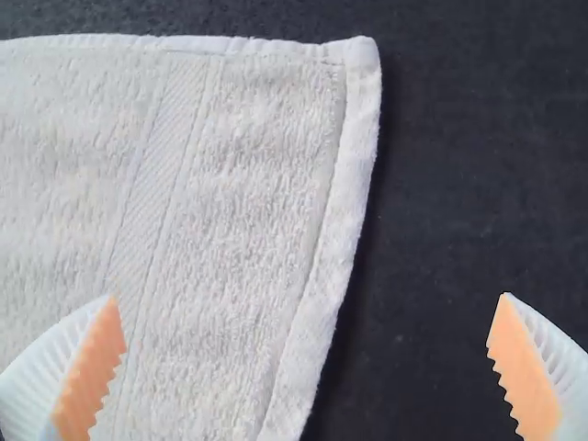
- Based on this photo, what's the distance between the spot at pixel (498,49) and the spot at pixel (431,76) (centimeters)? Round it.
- About 4 cm.
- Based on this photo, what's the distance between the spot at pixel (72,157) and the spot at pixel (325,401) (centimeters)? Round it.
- About 15 cm.
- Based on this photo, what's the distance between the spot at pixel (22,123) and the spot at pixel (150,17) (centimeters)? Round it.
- About 8 cm.
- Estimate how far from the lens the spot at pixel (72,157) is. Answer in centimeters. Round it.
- Around 20 cm.
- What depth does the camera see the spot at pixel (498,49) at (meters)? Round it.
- 0.18 m, roughly.
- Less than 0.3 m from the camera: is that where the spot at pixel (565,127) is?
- Yes
